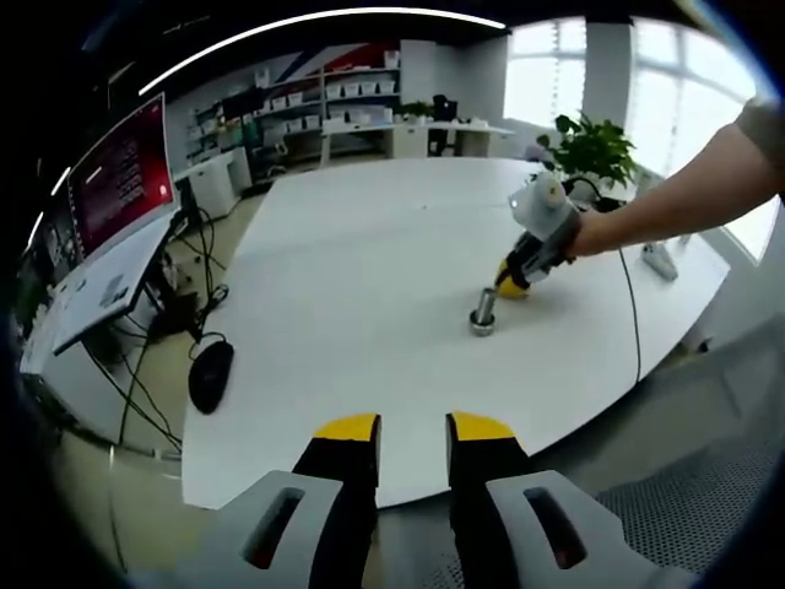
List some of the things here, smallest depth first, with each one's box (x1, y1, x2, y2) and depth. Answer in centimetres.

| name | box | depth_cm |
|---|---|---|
| black computer mouse | [189, 341, 234, 415] | 26.0 |
| silver metal bolt | [469, 288, 496, 336] | 33.5 |
| green potted plant | [536, 114, 637, 198] | 64.3 |
| white cabinet | [391, 125, 428, 158] | 261.4 |
| green potted plant | [395, 101, 434, 119] | 267.0 |
| white storage bin | [326, 85, 341, 99] | 360.1 |
| white storage bin | [343, 82, 359, 97] | 364.1 |
| white storage bin | [379, 80, 395, 94] | 375.5 |

